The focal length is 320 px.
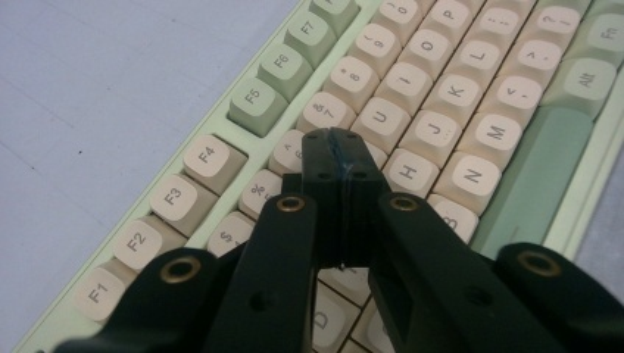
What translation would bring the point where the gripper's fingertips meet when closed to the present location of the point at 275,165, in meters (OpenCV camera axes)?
(-0.018, 0.001, 0.006)

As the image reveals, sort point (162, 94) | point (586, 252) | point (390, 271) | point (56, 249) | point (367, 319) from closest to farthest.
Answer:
point (390, 271) < point (367, 319) < point (586, 252) < point (56, 249) < point (162, 94)

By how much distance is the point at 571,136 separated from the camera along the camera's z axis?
0.355ft

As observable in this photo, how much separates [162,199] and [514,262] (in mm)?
105

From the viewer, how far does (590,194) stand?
0.108m

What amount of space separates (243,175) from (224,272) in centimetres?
5.8

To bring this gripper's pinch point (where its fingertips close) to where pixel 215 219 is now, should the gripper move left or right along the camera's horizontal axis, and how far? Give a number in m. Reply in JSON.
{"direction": "left", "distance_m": 0.039}

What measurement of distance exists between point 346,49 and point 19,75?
21.9 cm

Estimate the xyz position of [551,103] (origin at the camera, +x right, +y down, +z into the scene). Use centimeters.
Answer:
(8.8, -2.7, 11.7)

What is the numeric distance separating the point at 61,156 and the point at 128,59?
0.070 m

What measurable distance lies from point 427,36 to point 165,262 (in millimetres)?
125

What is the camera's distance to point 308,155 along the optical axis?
0.303 ft

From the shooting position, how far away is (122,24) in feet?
0.692

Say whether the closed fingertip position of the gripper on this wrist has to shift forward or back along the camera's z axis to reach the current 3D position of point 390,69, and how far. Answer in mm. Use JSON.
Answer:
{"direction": "forward", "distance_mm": 19}

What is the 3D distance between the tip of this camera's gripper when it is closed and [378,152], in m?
0.021

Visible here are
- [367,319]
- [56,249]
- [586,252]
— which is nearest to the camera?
[367,319]

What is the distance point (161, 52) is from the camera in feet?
0.642

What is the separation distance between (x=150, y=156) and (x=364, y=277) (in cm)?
12.9

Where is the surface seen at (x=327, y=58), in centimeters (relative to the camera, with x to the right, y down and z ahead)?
(0.6, -5.0, 13.5)

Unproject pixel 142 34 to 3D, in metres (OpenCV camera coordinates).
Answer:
(-0.110, -0.092, 0.204)

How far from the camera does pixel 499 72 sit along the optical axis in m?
0.124

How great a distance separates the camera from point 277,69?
0.413 feet

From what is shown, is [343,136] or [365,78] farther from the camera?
[365,78]

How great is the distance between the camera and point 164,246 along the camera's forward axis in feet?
0.355

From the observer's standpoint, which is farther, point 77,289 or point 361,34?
point 361,34

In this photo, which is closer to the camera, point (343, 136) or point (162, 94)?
point (343, 136)

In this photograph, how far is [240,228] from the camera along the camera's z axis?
107 millimetres
